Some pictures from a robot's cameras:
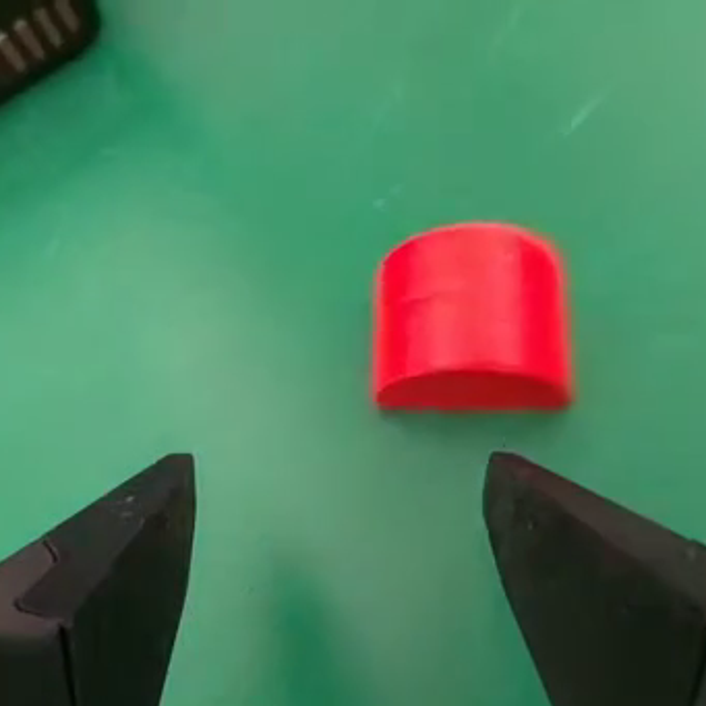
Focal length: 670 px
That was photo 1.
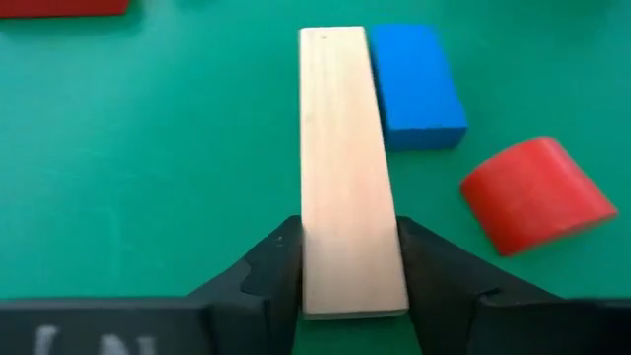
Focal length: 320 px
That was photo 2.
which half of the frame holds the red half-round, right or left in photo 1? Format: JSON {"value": "right"}
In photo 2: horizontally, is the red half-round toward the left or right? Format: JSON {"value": "right"}
